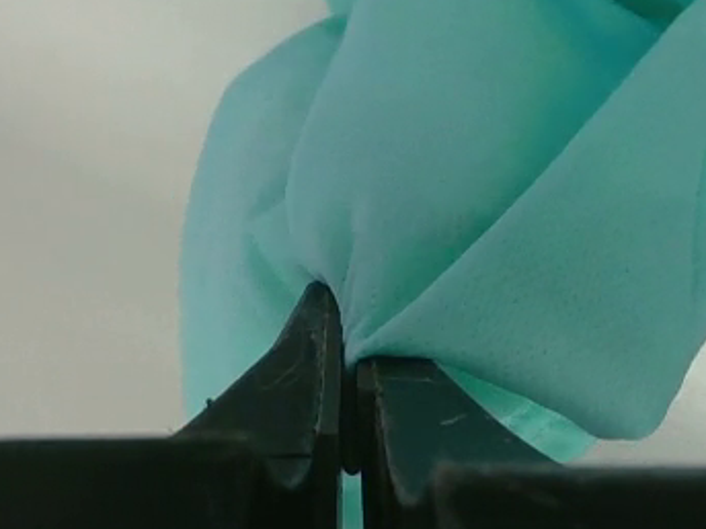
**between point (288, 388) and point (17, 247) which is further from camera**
Point (17, 247)

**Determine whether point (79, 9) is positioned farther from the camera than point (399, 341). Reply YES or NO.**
YES

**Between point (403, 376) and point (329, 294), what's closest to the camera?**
Point (403, 376)

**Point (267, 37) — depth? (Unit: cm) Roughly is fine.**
35 centimetres

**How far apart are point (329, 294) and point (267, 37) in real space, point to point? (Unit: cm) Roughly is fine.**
24 centimetres

